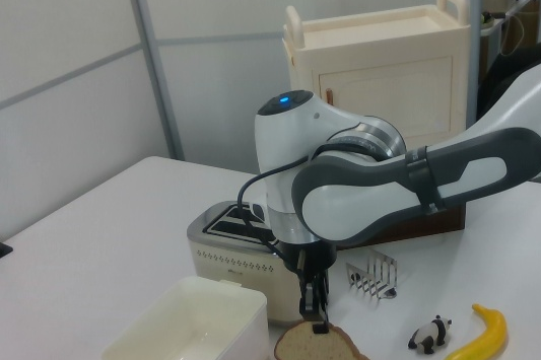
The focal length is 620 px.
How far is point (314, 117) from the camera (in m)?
0.70
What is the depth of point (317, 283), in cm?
82.7
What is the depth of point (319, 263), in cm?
80.7
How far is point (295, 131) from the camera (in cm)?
69.9
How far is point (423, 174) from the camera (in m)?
0.60
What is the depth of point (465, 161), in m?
0.58
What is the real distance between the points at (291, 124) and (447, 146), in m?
0.19
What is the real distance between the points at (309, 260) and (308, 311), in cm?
7.1
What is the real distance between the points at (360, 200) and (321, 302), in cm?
28.1
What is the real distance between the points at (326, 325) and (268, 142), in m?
0.31
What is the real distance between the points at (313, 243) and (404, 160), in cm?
23.1
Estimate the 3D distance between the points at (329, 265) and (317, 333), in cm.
13.2
